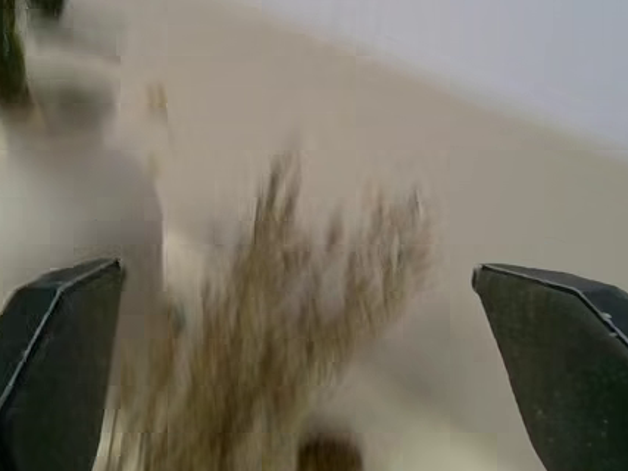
(1) How much is the distance from the point at (566, 342) to the point at (505, 318) (mm)? Format: JSON
Solution: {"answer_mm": 17}
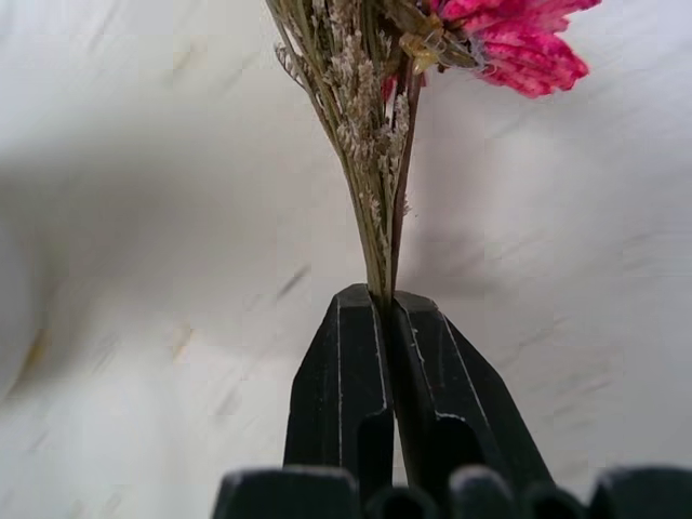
(2) How much is the distance from the point at (171, 87) to the point at (301, 198) (mm)? Format: JSON
Solution: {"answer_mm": 58}
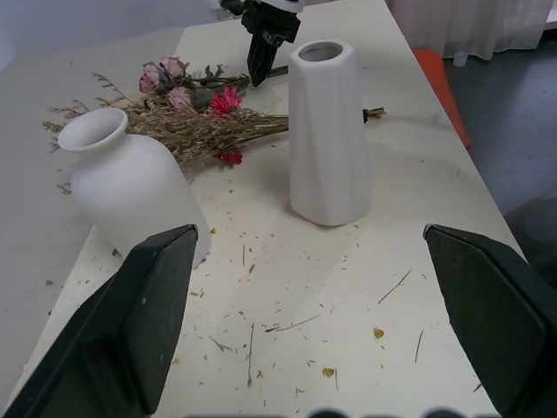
(3) How much is the distance from the point at (287, 31) to the point at (318, 166) (mm)? Format: JSON
Solution: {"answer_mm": 241}
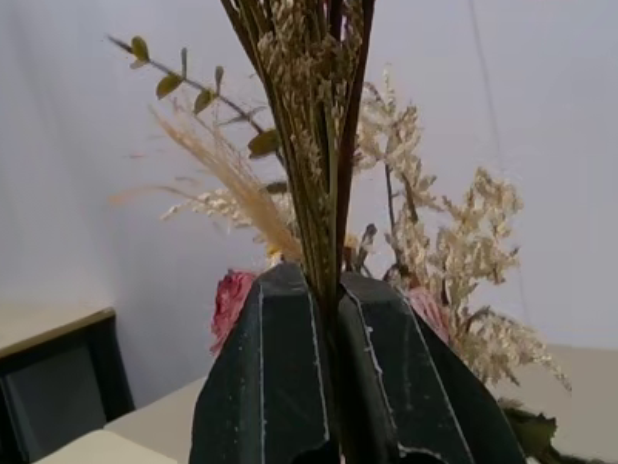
(4) How much is the distance from the point at (355, 33) to the point at (526, 341) (mm)? Format: JSON
Solution: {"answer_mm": 157}
